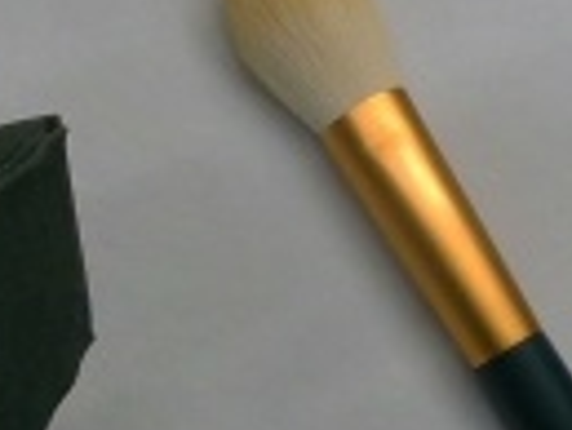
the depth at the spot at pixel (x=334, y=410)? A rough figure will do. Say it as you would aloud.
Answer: six inches
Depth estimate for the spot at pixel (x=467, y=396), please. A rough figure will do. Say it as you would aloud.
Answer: six inches
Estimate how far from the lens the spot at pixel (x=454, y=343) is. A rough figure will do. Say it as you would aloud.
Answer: six inches
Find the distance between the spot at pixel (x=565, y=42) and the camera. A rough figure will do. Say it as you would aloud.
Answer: seven inches
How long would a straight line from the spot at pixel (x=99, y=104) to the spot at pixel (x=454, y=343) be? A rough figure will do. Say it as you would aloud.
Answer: three inches
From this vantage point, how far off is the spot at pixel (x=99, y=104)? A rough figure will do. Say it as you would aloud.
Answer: six inches
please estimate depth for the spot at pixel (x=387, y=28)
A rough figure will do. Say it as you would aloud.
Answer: seven inches
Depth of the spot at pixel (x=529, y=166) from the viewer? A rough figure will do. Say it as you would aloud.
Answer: seven inches
